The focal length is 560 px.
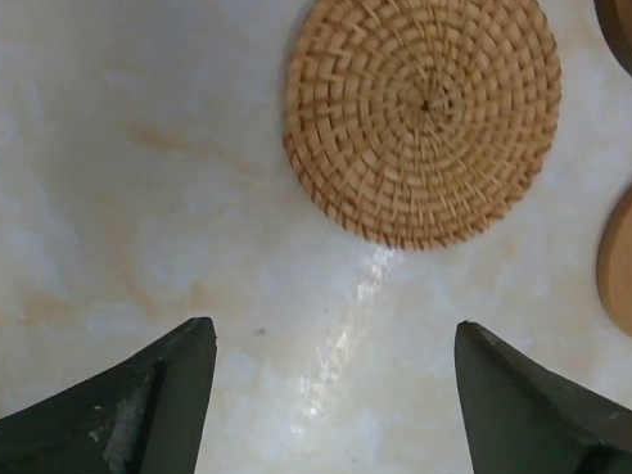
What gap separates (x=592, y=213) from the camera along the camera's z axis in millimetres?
235

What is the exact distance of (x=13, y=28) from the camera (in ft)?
0.567

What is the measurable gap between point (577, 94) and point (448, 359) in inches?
4.73

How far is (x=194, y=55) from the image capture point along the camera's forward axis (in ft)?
0.610

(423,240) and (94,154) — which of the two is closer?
(94,154)

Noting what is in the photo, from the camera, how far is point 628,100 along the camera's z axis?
0.741ft

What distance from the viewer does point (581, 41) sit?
215 mm

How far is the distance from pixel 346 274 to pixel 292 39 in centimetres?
8.7

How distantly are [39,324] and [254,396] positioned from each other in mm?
84

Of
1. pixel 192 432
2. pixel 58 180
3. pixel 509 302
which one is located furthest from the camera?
pixel 509 302

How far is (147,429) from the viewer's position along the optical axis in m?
0.095

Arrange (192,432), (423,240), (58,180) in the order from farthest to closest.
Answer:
(423,240), (58,180), (192,432)

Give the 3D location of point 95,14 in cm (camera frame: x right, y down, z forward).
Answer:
(-6.8, -6.9, 17.7)

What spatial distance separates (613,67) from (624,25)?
19 mm

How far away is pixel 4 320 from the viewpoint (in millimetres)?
193

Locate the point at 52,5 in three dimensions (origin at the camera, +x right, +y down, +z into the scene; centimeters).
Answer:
(-8.0, -7.0, 17.4)

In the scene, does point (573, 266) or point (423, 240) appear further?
point (573, 266)

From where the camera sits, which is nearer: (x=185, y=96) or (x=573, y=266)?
(x=185, y=96)

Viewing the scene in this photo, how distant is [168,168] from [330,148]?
0.056m

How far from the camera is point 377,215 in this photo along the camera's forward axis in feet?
0.681

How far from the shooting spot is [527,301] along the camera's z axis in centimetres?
23.9

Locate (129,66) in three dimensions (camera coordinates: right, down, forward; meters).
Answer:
(-0.060, -0.055, 0.182)

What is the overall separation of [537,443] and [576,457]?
0.046 feet
